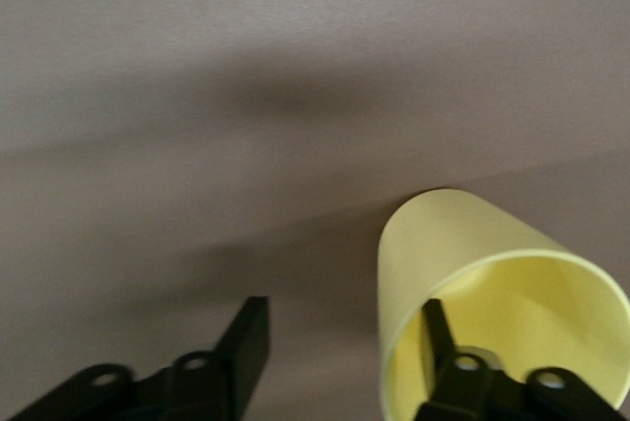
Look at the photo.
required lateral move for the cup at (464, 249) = Right.
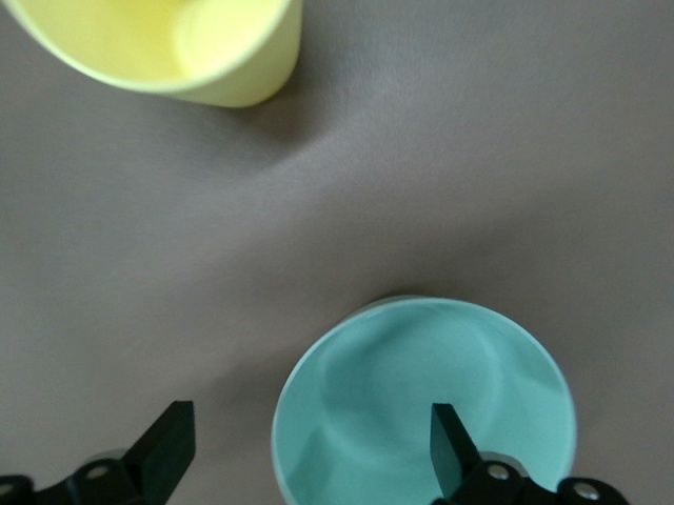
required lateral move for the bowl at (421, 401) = Right.
